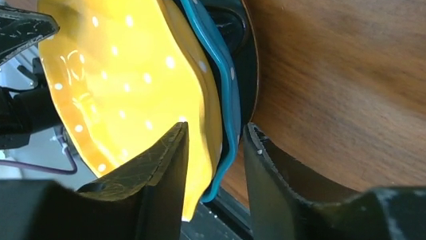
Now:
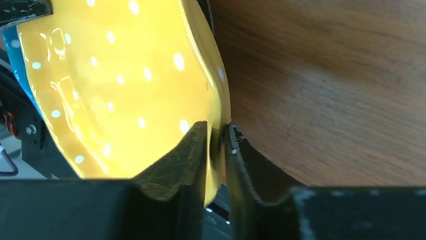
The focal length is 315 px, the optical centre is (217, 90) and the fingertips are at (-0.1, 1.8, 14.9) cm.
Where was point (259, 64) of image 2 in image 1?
[306, 104]
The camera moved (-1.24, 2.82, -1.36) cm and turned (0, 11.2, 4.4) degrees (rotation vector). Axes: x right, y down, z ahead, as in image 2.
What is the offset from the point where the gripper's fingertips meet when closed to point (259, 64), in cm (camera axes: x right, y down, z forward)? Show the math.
Match in image 1: (306, 104)
Lens distortion: small
Without the rotation = (306, 104) rotated by (0, -11.2, -4.4) degrees = (243, 99)
Shift in y = 99 - 64 = 35 px
Pixels from centre = 99 - 90 = 9 px
Depth = (focal length * move down - pixels from centre * move ahead) / shift = (315 * 2.82 - 9 * (-1.36)) / 35 = (888.3 - (-12.24)) / 35 = 900.54 / 35 = 25.7 cm
Right of the camera = (x - centre x) * depth / focal length = (259 - 217) * 25.7 / 315 = 3.4 cm
Down from the camera = (y - centre y) * depth / focal length = (64 - 90) * 25.7 / 315 = -2.1 cm
From the fingertips = (right, down, depth) - fingertips = (3.4, -2.1, 25.7) - (-0.1, 1.8, 14.9) = (3.5, -3.9, 10.8) cm
Between the fingers? no
